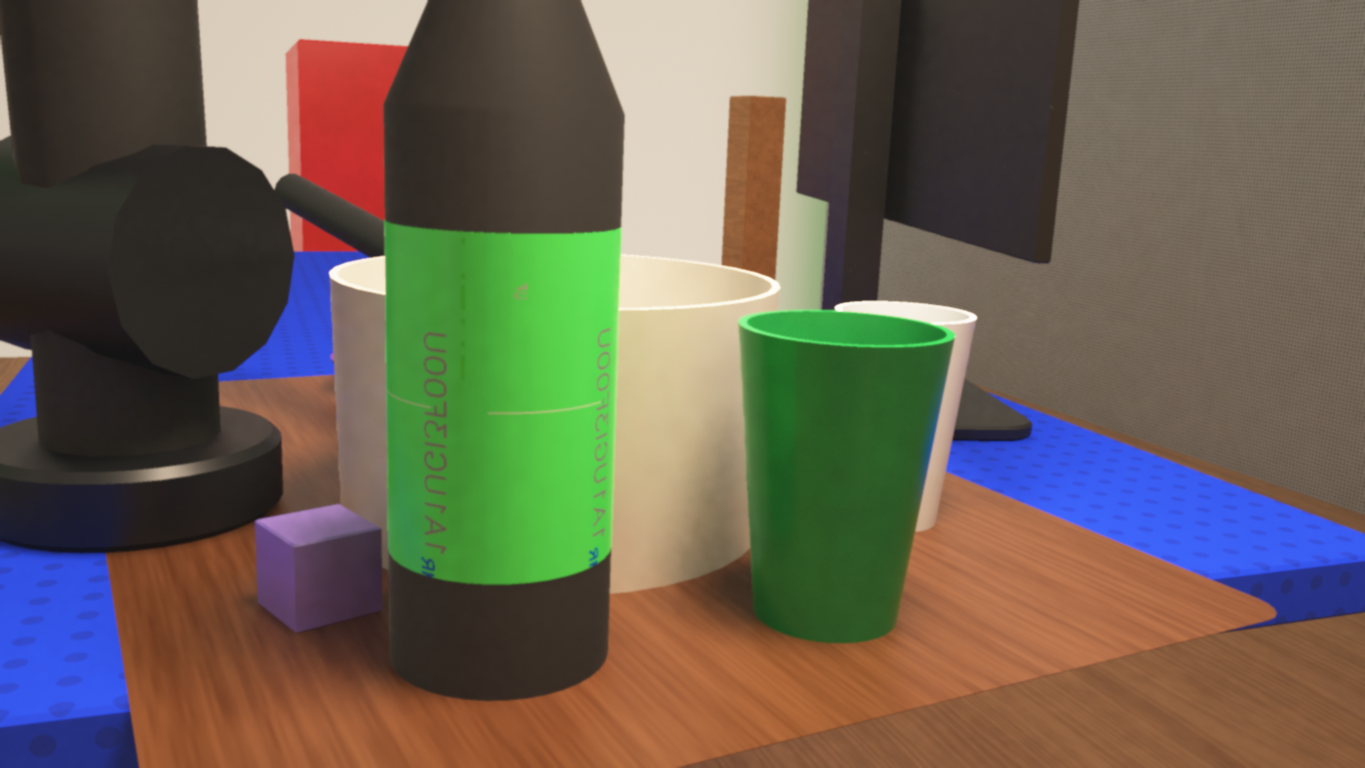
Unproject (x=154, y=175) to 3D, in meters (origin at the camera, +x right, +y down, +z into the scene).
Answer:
(-0.210, -0.083, 0.466)

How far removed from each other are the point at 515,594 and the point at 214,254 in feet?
0.753

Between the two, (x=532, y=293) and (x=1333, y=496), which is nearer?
(x=532, y=293)

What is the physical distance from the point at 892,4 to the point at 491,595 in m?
0.524

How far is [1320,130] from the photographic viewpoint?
335.7 cm

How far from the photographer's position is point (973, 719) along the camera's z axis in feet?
6.655

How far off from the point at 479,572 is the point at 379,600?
90 mm

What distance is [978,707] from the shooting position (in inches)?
81.68

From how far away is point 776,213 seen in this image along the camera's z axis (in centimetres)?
380.9

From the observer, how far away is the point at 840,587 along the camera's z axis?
0.423 m

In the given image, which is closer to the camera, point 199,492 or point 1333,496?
point 199,492

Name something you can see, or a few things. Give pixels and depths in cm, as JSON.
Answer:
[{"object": "cup", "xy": [837, 463], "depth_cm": 40.8}]

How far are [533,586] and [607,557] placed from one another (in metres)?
0.035

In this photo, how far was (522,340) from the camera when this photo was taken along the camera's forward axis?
0.353 meters

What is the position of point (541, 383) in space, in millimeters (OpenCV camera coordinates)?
(-43, 0, 358)

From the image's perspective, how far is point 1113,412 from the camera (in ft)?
13.577

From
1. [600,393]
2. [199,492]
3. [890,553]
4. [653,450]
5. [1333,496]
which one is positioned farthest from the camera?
[1333,496]

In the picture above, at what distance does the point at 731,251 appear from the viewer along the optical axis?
3.879 meters
